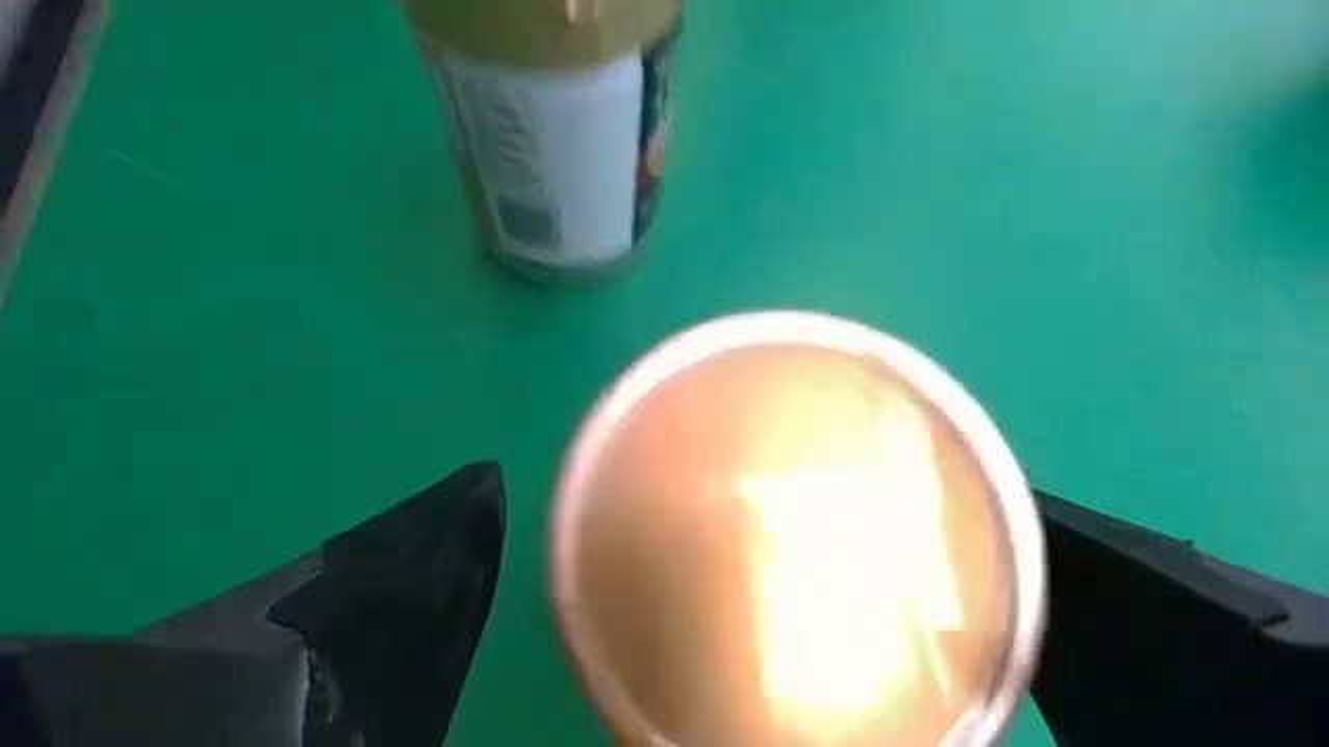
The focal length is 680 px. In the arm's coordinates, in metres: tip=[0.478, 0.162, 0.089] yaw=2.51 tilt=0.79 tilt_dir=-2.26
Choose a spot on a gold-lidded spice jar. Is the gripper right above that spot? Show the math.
Gold-lidded spice jar: pixel (796, 526)
Where the gripper would land: (736, 490)
Gap right in the image ~ 0.002 m
Gap up in the image ~ -0.012 m
Image right, in the arm's axes = (cos(yaw), sin(yaw)) = (cos(2.51), sin(2.51)) = (-0.807, 0.590)
Image up, in the arm's axes = (-sin(yaw), cos(yaw)) = (-0.590, -0.807)
Move = gap right * image right + gap up * image up = 0.002 * (-0.807, 0.590) + (-0.012) * (-0.590, -0.807) = (0.005, 0.011) m
Goal = tip + move = (0.478, 0.162) + (0.005, 0.011) = (0.483, 0.173) m
Length of the move = sqrt(0.005**2 + 0.011**2) = 0.012 m
Lined up (within 0.02 m)? 0.012 < 0.02, so yes
